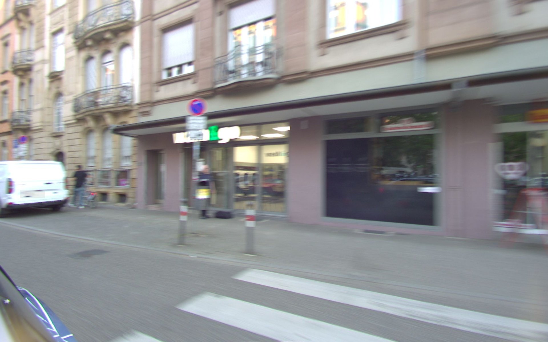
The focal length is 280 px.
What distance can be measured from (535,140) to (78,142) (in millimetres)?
17556

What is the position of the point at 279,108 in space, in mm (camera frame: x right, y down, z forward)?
(256, -1560, 7415)

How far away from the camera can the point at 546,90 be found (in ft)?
18.8

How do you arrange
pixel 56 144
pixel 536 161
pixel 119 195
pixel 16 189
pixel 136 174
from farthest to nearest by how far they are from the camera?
pixel 56 144 → pixel 119 195 → pixel 136 174 → pixel 16 189 → pixel 536 161

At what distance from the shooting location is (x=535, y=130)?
605cm

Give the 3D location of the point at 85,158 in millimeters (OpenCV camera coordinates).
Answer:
(-9395, -573, 14528)

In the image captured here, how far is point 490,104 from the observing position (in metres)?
5.95

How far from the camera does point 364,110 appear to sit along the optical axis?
7252 mm

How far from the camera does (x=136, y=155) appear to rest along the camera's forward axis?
11969 mm

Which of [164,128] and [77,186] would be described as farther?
[77,186]

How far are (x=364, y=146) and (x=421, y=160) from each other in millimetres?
6732

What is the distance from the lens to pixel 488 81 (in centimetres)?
534

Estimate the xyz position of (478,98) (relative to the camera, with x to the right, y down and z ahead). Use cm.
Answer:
(445, -147, 606)

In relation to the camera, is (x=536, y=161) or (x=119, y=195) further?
(x=119, y=195)

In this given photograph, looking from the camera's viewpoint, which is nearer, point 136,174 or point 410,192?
point 410,192

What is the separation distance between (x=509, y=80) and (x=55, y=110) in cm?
2024

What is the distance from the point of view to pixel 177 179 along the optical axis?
10.6m

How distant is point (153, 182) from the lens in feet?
39.2

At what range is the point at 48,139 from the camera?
644 inches

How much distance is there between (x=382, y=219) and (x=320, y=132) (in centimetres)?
270

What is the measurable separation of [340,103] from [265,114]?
82.9 inches

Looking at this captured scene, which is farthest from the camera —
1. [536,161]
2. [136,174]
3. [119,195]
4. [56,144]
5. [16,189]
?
[56,144]

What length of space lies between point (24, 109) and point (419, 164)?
23.7 meters
